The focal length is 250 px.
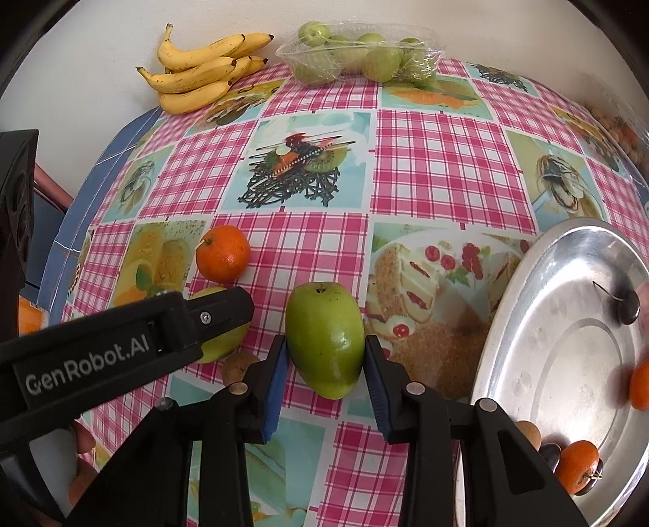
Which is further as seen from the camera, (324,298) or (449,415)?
(324,298)

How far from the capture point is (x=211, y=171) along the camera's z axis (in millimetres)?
208

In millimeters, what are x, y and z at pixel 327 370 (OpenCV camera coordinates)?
(2, 40, 102)

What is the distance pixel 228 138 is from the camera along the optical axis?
0.223m

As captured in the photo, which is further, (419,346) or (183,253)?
(183,253)

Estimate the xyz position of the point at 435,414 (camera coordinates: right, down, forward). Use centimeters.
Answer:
(3.4, 4.2, 6.3)

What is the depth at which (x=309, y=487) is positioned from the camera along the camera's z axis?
0.343 ft

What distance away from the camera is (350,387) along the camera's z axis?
0.109 metres

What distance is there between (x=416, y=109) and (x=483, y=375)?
226 millimetres

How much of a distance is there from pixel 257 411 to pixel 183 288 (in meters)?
0.136

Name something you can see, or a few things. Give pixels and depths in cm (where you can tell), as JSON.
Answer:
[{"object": "dark fruit", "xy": [627, 308]}, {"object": "steel bowl", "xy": [568, 365]}, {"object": "green pear-shaped fruit", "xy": [325, 337], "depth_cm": 10.2}]

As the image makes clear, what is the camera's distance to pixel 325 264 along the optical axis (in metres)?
0.150

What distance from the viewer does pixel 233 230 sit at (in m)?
0.146

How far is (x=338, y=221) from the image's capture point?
0.518 feet

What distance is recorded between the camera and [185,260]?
0.177m

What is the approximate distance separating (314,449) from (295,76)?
0.352m

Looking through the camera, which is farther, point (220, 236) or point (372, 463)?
point (220, 236)

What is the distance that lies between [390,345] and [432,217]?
8.5 centimetres
